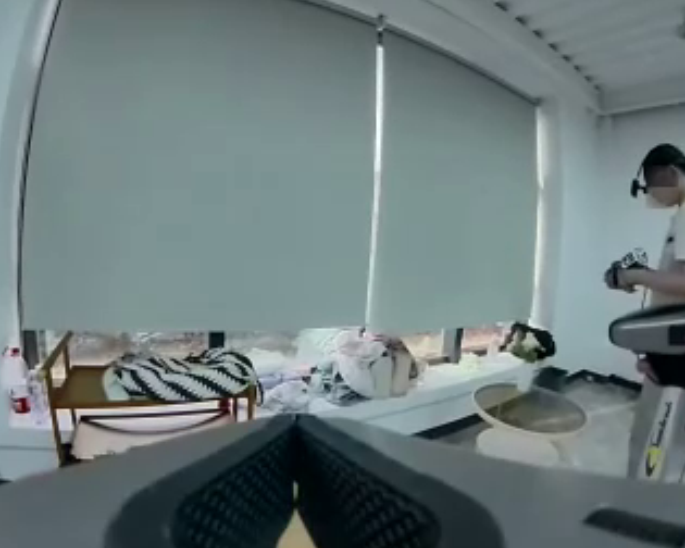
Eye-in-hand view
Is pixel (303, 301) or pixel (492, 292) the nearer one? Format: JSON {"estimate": "pixel (303, 301)"}
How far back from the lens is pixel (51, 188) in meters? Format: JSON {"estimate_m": 1.02}
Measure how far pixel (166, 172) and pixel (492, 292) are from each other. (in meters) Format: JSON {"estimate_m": 2.27}
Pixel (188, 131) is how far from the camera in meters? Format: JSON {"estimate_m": 1.27}
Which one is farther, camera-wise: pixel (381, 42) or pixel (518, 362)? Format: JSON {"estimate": "pixel (518, 362)"}
